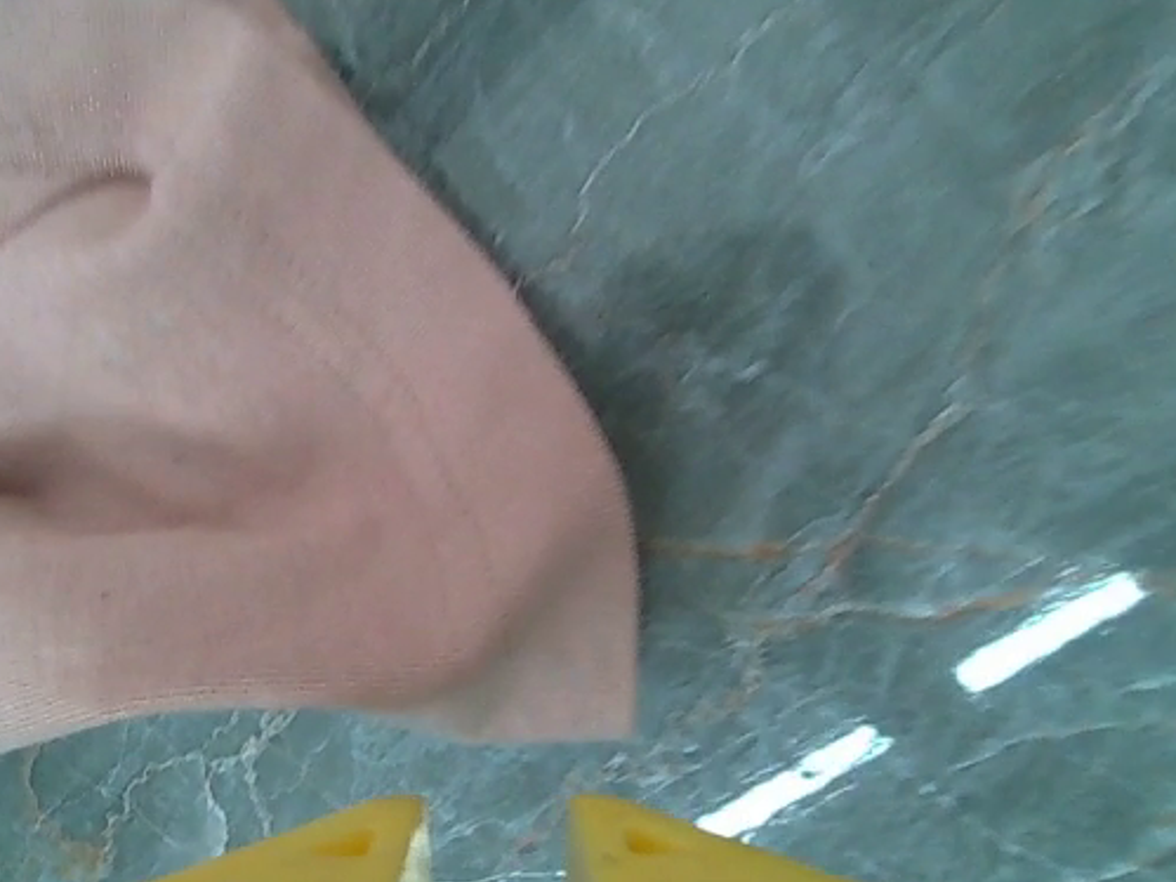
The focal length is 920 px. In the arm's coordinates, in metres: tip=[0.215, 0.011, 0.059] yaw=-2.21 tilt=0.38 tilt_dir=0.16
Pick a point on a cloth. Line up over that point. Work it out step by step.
Cloth: pixel (142, 409)
Where the gripper would land: (574, 686)
Offset right in the picture ≈ -0.062 m
Offset up in the picture ≈ 0.038 m
Picture right, in the arm's axes = (cos(yaw), sin(yaw)) = (cos(-2.21), sin(-2.21)) = (-0.597, -0.803)
Picture up, in the arm's axes = (-sin(yaw), cos(yaw)) = (0.803, -0.597)
Move = offset right · picture right + offset up · picture up = -0.062 · (-0.597, -0.803) + 0.038 · (0.803, -0.597) = (0.068, 0.027) m
Goal = tip + move = (0.215, 0.011) + (0.068, 0.027) = (0.283, 0.038) m
Length of the move = √(0.068² + 0.027²) = 0.073 m
Lined up before moving (within 0.02 m)? 0.073 ≥ 0.02, so no
